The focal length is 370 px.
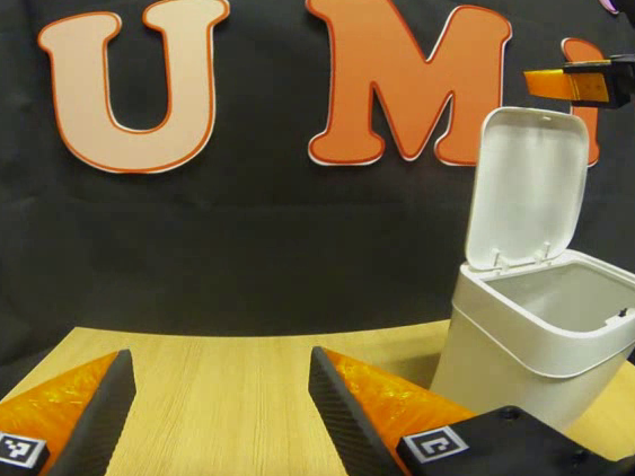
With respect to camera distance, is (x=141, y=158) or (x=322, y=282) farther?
(x=322, y=282)

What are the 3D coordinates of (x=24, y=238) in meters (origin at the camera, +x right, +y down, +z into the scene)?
(-0.488, 0.015, 0.464)

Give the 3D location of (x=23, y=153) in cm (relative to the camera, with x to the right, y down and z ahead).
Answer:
(-45.7, -14.5, 41.5)

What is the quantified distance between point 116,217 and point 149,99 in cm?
21.9

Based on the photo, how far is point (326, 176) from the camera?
21.21 inches

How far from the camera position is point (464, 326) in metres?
0.363

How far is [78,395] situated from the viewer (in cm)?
9.0

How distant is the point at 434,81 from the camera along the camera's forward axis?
1.650ft

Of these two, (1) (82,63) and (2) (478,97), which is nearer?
(1) (82,63)

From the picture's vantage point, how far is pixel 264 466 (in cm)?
40.9

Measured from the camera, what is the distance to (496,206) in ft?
1.219

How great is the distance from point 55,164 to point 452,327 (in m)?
0.621

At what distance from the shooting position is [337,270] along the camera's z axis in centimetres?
62.1

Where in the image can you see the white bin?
(552, 346)

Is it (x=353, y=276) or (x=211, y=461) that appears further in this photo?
(x=353, y=276)

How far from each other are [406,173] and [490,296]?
0.304m

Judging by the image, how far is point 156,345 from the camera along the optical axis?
0.632 metres

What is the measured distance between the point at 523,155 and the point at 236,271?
1.539 feet

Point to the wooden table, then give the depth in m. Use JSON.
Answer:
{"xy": [219, 420], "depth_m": 0.488}
